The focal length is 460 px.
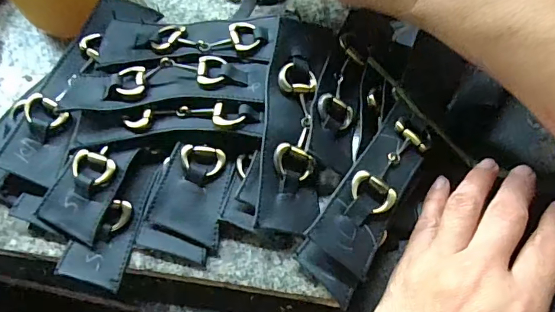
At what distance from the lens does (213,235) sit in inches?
10.19

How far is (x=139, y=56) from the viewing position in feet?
0.986

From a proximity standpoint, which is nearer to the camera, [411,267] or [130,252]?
[411,267]

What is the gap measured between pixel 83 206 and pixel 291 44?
15.5 cm

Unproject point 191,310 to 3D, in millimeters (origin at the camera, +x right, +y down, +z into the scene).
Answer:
(-50, 91, 269)

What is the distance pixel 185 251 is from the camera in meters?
0.259

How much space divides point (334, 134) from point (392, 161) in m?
0.039

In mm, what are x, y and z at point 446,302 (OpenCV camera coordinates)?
(81, 70, 212)

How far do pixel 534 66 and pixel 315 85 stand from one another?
122 millimetres

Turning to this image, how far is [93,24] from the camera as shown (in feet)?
1.030

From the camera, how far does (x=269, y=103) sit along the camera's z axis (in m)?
0.267

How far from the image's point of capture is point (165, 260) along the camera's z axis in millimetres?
262

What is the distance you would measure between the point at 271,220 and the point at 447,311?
100 millimetres

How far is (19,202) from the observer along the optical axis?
10.85 inches

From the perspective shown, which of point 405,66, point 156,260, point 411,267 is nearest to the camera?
point 411,267

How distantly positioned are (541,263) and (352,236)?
0.092 meters

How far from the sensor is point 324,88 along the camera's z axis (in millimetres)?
282

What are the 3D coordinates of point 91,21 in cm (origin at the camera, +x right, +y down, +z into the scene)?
(-12.5, -9.0, 31.7)

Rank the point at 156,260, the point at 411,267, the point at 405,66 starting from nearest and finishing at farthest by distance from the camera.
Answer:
the point at 411,267, the point at 156,260, the point at 405,66

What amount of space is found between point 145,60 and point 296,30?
9.9 cm

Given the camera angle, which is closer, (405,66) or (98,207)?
(98,207)

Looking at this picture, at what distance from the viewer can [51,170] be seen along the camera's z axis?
27.7cm
